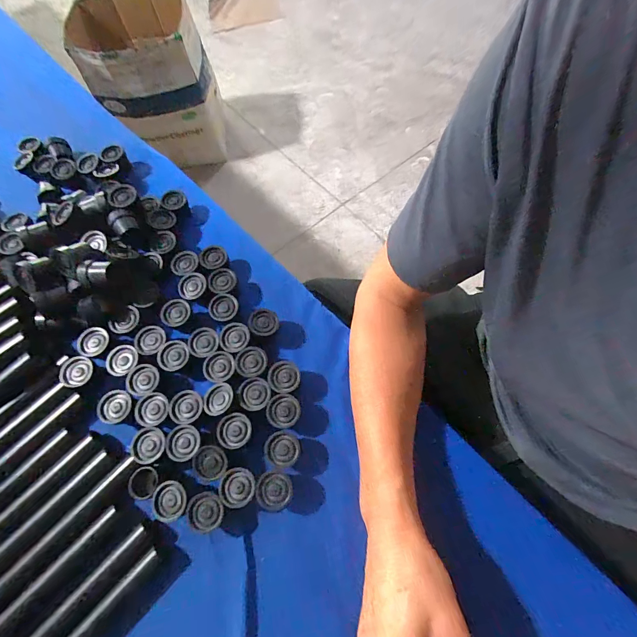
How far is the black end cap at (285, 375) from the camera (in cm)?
38.3
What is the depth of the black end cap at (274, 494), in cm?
34.1
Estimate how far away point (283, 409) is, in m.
0.357
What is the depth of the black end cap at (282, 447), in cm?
35.4
